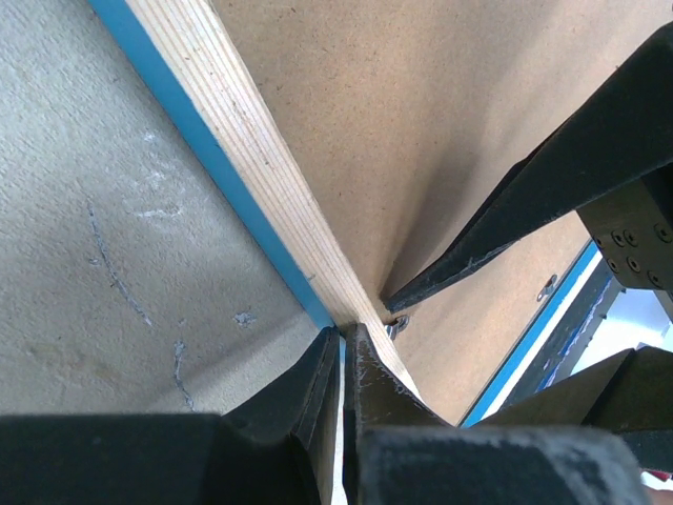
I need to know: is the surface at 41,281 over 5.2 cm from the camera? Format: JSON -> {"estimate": true}
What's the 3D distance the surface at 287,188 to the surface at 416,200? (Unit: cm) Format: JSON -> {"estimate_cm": 6.9}
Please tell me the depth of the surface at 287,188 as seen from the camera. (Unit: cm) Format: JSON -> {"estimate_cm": 11.3}
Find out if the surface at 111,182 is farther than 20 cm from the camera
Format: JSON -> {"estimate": false}
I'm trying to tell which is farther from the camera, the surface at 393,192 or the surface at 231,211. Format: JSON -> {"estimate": "surface at 393,192"}
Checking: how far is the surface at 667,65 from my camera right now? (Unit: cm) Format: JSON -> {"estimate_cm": 7.3}
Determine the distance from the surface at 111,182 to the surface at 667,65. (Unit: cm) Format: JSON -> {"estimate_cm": 11.2}
